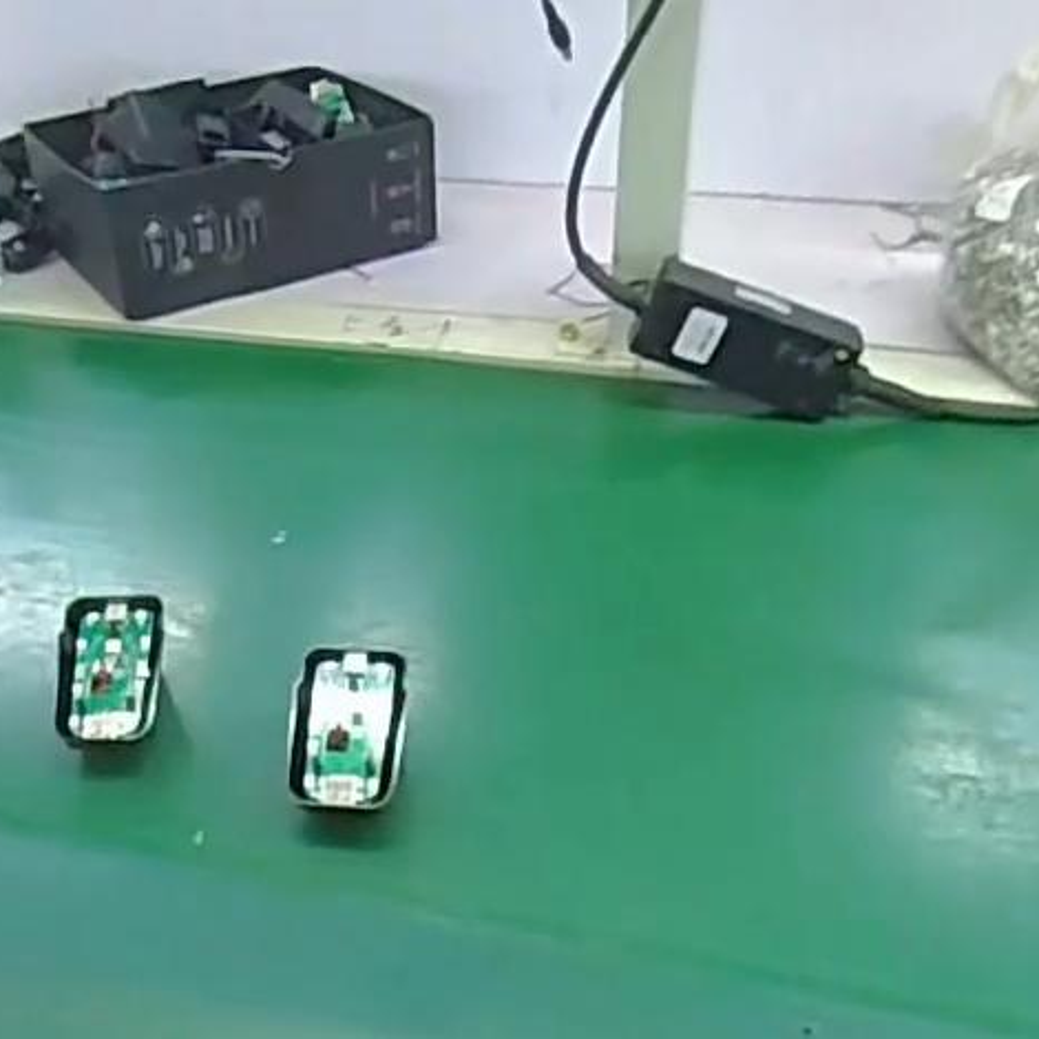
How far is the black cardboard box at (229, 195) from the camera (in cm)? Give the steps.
Edge pixels: (47, 227), (434, 133)
Actual span ≈ 28.7 cm
Span in pixels = √((434 - 47)² + (227 - 133)²) = 398 px
Focal length ≈ 1300 px
Distance from the camera = focal length · actual span / span in pixels = 1300 · 28.7 / 398 = 93.7 cm
